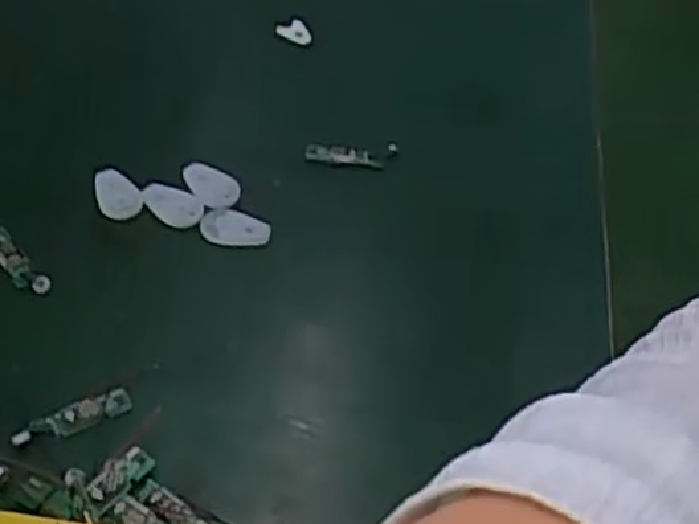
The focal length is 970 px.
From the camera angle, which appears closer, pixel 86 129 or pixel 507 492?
pixel 507 492

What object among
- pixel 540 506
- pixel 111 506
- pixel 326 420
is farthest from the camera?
pixel 326 420

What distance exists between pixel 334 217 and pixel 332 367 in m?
0.10

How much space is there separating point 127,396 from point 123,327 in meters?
0.04

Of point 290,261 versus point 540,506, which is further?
point 290,261

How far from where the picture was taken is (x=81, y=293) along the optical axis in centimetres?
46.4

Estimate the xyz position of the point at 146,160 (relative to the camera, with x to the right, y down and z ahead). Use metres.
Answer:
(-0.136, -0.067, 0.646)

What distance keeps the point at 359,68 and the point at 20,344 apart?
0.30 m

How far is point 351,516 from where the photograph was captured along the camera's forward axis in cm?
39.5

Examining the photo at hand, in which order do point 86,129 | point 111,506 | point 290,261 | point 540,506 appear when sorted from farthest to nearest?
point 86,129 → point 290,261 → point 111,506 → point 540,506

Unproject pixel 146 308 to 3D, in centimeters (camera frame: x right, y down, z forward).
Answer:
(-9.7, 2.2, 45.8)

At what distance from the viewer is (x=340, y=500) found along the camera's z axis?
398 millimetres

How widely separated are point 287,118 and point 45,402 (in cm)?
31.5

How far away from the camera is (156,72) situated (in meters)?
0.62

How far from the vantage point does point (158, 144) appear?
0.64 m

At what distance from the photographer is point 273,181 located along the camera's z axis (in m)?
0.54

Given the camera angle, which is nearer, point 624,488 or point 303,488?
point 624,488

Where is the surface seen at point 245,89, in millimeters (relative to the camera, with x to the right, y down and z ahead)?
(-71, -117, 663)

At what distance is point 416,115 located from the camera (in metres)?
0.66

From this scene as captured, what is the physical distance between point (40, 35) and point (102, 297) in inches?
9.65

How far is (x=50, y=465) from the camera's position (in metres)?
0.40

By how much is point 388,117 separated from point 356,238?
0.17 m

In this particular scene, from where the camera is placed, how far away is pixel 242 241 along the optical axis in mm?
501
